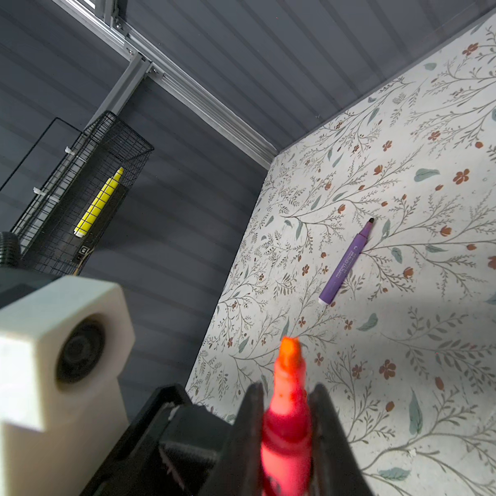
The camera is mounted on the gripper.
the purple pen at column 346, row 261 horizontal side vs hand:
right
jaw tips to the purple pen at column 346, row 261 forward along the gripper's pointing direction (mm):
246
